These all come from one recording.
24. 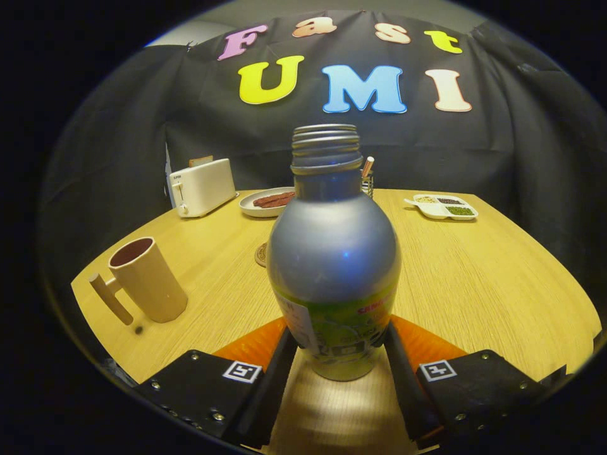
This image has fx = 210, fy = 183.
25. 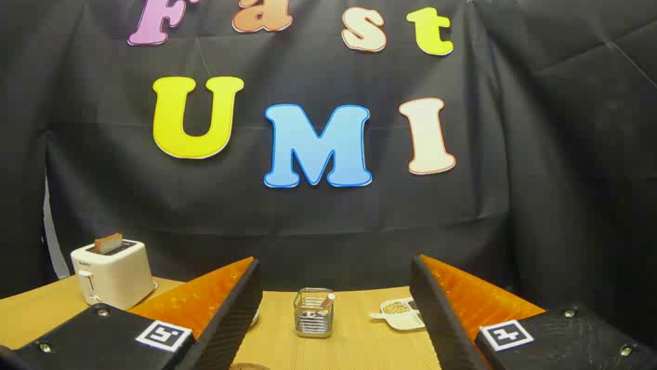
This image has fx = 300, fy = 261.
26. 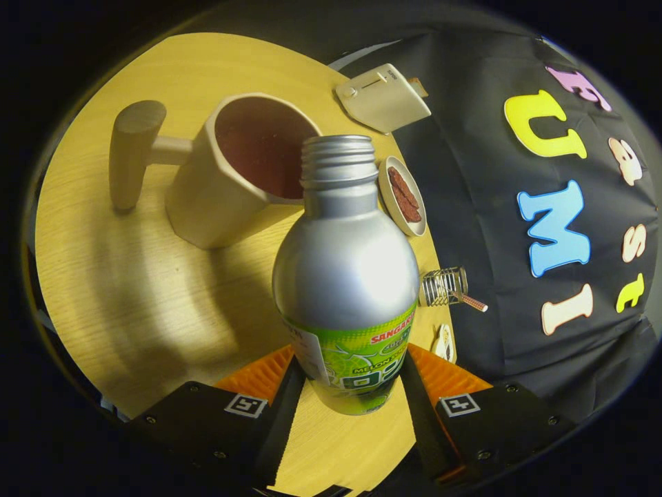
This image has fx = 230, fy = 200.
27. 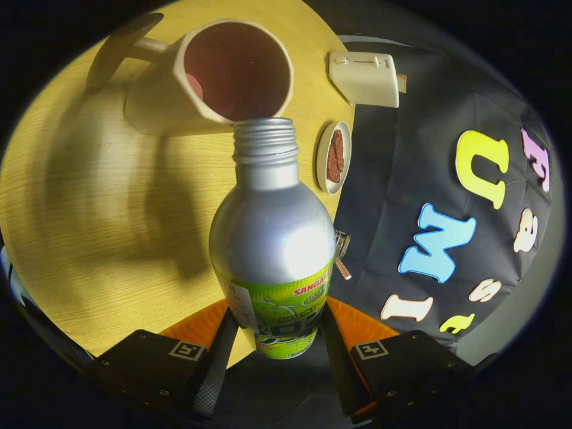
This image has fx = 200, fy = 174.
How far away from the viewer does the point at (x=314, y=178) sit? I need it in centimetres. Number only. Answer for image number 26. 7.4
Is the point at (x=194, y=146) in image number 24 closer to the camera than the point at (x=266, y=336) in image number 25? no
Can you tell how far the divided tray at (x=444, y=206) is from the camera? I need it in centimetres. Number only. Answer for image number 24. 39.1
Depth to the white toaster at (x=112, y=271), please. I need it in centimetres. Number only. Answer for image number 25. 52.8
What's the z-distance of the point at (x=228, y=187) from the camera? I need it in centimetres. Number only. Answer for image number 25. 89.2
